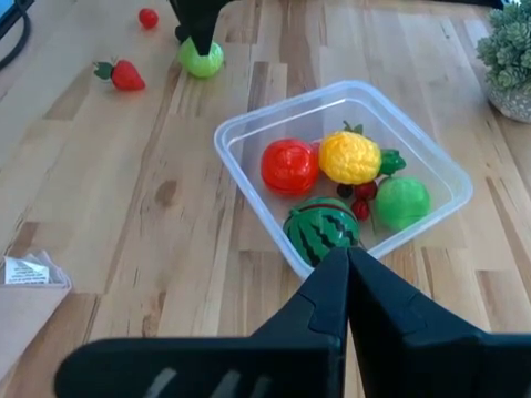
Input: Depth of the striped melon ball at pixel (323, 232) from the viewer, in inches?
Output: 10.8
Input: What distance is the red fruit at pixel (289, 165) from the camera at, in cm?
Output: 33.8
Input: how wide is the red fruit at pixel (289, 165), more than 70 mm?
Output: no
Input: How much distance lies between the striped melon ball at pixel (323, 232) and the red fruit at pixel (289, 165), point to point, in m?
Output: 0.091
